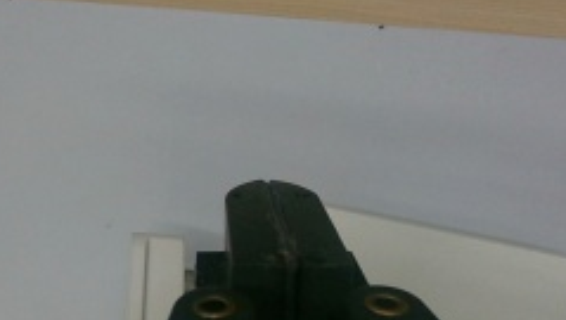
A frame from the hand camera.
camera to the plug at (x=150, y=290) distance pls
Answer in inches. 5.4 in
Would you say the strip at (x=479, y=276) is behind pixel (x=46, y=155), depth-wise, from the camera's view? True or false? False
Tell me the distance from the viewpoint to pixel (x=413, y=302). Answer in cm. 7.4 cm
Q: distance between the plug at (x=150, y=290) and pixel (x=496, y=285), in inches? 3.6 in
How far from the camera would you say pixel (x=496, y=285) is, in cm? 13.5 cm
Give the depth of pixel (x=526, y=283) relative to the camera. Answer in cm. 13.5 cm
